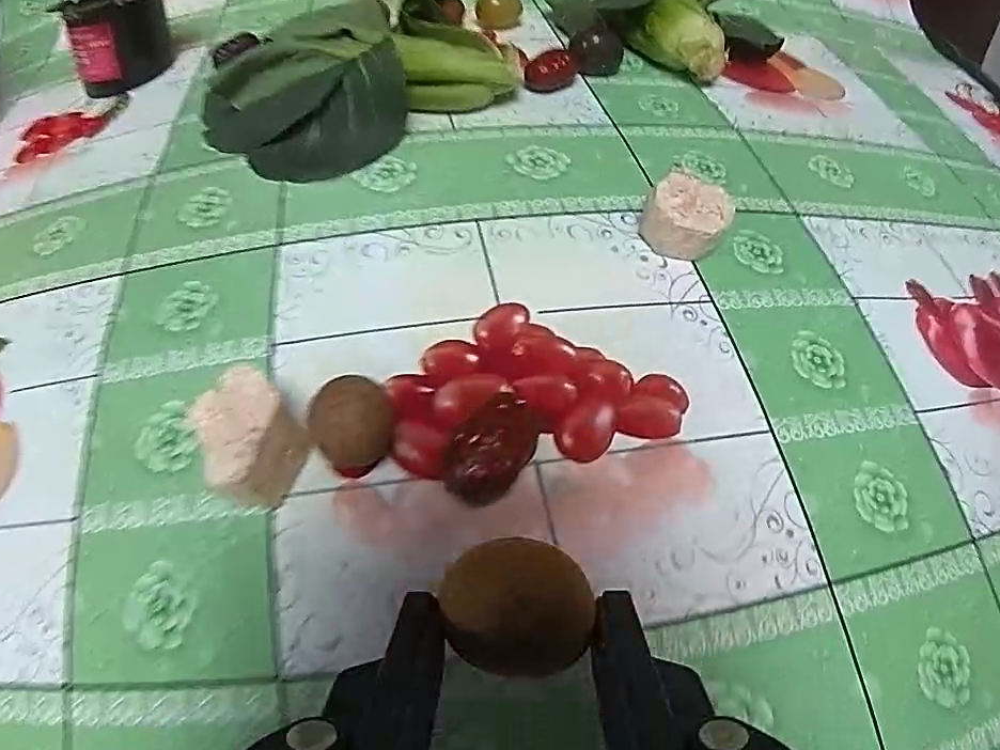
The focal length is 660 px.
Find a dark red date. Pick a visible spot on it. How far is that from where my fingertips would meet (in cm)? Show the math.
Where the fingertips would meet: at (514, 613), depth ≈ 13.1 cm
Dark red date: at (486, 442), depth ≈ 15.4 cm
Forward = object depth - fingertip depth = 15.4 - 13.1 = 2.3 cm
Right of the fingertips ≈ -0.7 cm
Down from the fingertips ≈ -3.5 cm
Total distance = sqrt(forward^2 + right^2 + down^2) = sqrt(2.3^2 + (-0.7)^2 + (-3.5)^2) = 4.2 cm
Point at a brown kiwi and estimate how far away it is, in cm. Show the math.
Location: (517, 605)
Edges: (440, 607), (595, 607)
Size in the image = 595 - 440 = 155 px
Actual size ≈ 2.7 cm
Depth = focal length * actual size / size in the image = 660 * 2.7 / 155 = 11.5 cm
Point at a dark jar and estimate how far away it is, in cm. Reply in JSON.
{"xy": [110, 29], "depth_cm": 24.0}
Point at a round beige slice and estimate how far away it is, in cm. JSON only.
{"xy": [685, 212], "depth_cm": 19.9}
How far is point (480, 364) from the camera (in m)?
0.18
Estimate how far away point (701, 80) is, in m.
0.29
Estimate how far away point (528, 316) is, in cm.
19.4
